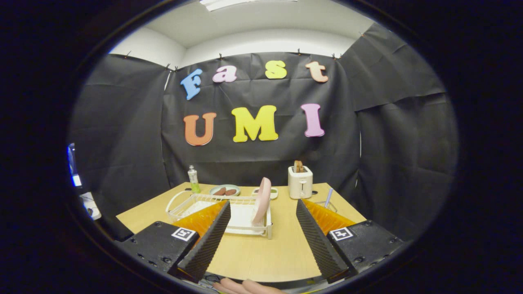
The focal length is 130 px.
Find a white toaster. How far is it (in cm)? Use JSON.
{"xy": [300, 183], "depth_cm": 64.2}
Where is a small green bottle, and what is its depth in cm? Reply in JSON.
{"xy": [193, 180], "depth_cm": 71.2}
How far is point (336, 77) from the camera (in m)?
0.91
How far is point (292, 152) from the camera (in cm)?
99.1
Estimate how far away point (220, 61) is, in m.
0.93
